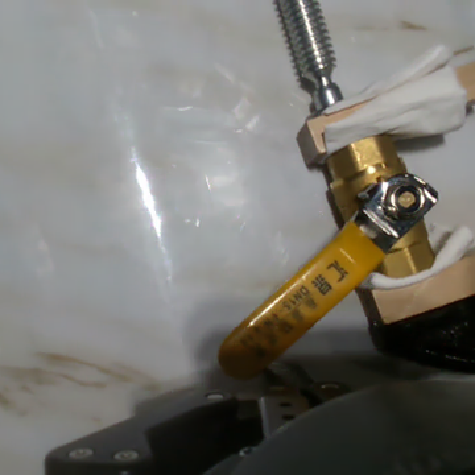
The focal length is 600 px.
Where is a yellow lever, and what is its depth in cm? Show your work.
Position in the image: (401, 198)
Edge pixels: (232, 375), (418, 178)
Size in the image = √((418 − 232)² + (375 − 178)²) = 271 px
Real size ≈ 9.9 cm
Depth = focal length × real size / size in the image = 600 × 9.9 / 271 = 21.9 cm
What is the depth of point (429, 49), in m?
0.243
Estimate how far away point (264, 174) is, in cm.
26.7
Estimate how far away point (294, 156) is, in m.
0.267
